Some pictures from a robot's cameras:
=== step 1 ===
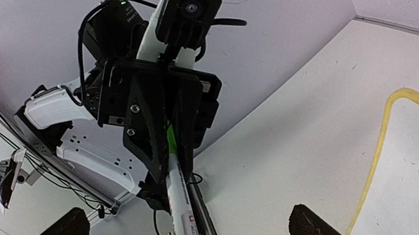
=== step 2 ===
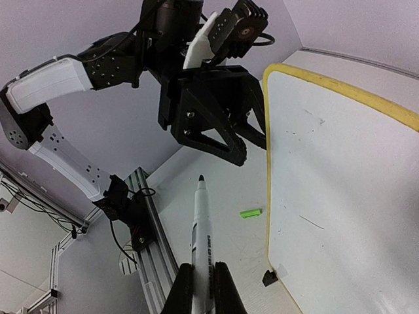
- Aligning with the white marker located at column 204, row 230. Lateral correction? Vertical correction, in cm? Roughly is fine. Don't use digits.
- Zero centimetres to the left; one centimetre up
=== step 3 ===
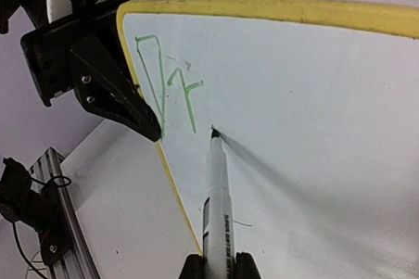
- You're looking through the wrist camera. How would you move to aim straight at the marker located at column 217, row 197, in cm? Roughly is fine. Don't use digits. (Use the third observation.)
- Zero centimetres to the left; one centimetre up
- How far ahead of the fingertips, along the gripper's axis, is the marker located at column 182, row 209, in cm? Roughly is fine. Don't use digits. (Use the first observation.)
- One centimetre
